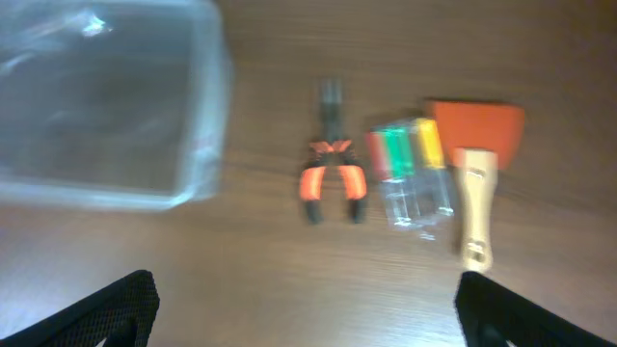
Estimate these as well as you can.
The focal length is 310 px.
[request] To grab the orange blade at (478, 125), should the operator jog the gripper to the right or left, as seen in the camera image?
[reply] right
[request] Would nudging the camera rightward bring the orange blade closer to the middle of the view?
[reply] yes
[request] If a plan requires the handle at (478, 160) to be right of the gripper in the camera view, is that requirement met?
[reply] yes
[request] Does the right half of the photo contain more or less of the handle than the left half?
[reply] more
